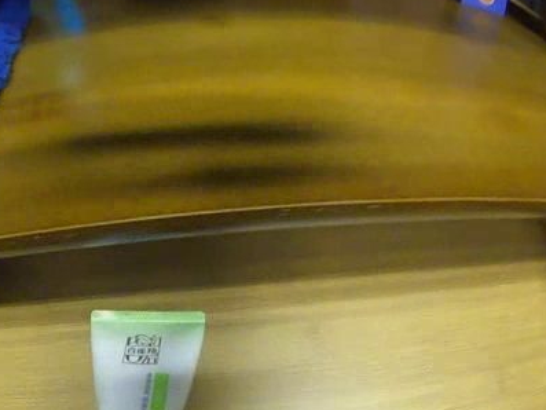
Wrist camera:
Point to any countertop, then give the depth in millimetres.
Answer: 312,119, 154 mm
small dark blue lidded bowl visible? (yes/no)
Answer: No
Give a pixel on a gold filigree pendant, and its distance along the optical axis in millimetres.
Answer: No gold filigree pendant visible
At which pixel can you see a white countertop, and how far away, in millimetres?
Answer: White countertop not visible
